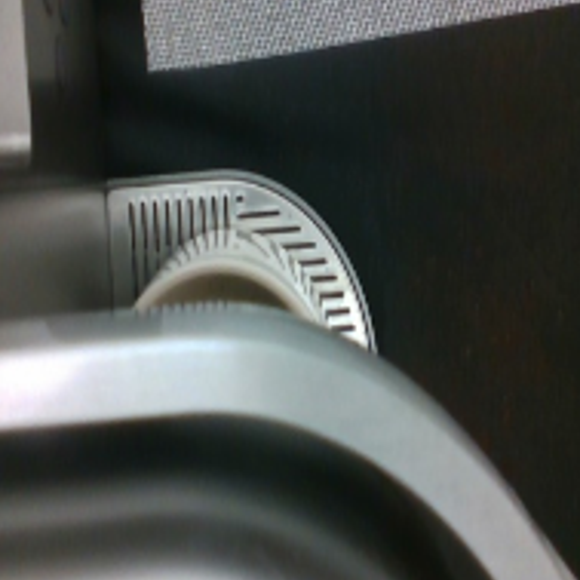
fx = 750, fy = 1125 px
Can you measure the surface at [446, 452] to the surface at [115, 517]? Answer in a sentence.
It's about 4.3 centimeters.
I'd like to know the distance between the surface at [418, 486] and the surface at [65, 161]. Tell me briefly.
Straight line: 22.7 centimeters.
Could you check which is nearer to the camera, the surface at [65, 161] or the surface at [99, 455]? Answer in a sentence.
That's the surface at [99, 455].
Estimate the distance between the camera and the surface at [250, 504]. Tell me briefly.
Depth: 9.4 centimeters.
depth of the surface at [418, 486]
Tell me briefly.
Somewhere near 10.0 centimeters.
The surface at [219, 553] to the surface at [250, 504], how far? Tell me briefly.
Somewhere around 0.8 centimeters.
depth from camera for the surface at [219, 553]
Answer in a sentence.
It's 8.8 centimeters away.
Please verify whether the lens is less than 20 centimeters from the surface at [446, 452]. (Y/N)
Y.
